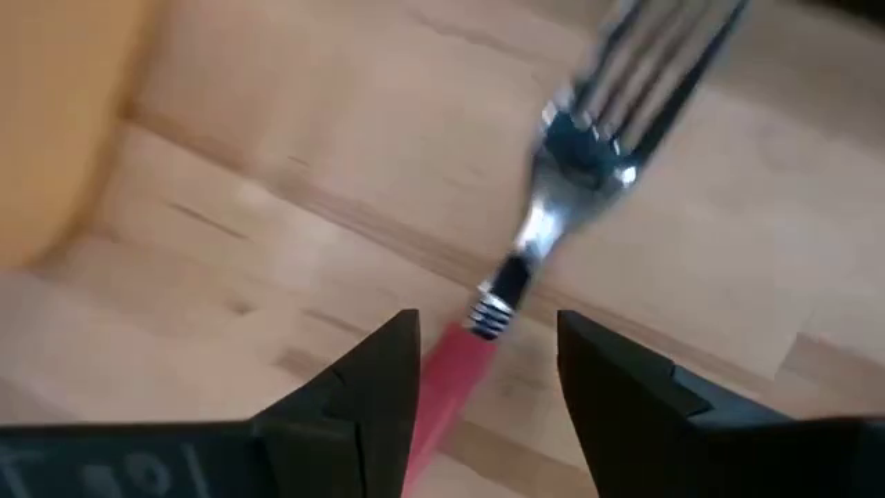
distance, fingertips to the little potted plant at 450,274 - can't see any little potted plant
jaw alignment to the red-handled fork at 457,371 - left: 0.009 metres, down: 0.015 metres
